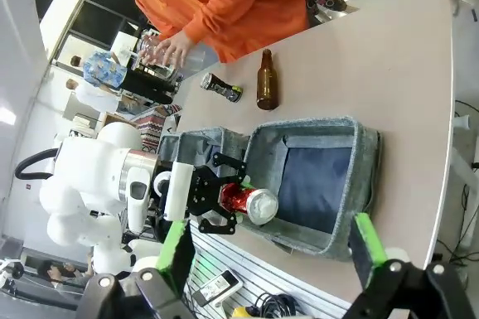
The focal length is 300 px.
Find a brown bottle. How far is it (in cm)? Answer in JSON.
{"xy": [267, 79], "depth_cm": 78.2}
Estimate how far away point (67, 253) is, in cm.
475.6
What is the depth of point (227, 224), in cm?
47.0
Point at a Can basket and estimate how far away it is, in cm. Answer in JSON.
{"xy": [365, 138], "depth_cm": 43.9}
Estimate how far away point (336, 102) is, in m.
0.61
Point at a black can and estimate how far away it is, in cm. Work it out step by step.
Location: (220, 87)
Opposite edges: (203, 78), (241, 97)
Size in pixels = √((241 - 203)² + (97 - 78)²) = 42 px
Actual size ≈ 13.9 cm
Distance from the camera = focal length · actual size / size in pixels = 300 · 13.9 / 42 = 99.3 cm
